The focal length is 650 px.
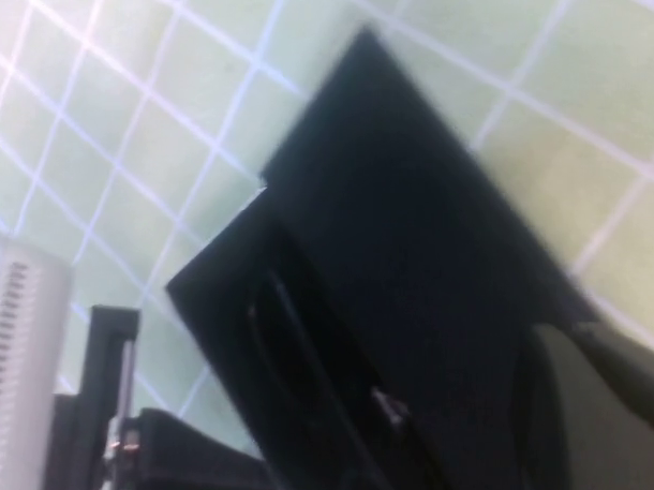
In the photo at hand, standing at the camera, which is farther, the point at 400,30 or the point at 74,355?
the point at 74,355

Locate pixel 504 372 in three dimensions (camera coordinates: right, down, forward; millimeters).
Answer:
(55, 40, 202)

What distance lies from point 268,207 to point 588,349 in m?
0.155

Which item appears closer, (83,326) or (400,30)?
(400,30)

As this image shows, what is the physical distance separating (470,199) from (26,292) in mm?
136

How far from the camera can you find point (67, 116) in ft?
1.070

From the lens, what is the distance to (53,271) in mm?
193

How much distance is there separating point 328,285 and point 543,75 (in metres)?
0.099

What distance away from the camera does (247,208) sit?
25.0cm

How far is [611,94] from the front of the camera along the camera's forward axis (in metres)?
0.200

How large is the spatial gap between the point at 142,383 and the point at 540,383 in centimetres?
24.3

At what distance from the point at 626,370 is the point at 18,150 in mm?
331

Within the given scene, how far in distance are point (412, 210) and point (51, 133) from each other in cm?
20.9

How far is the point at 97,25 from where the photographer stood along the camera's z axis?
314 mm

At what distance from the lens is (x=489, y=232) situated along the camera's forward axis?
20.5cm

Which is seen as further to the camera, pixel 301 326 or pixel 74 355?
pixel 74 355

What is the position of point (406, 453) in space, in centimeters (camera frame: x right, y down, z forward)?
(2.7, 7.0, 21.8)

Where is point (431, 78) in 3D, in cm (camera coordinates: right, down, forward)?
(3.6, -5.8, 23.0)

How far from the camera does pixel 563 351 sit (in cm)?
10.4

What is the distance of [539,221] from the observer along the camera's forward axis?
0.211 metres

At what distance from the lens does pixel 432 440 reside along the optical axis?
213 mm
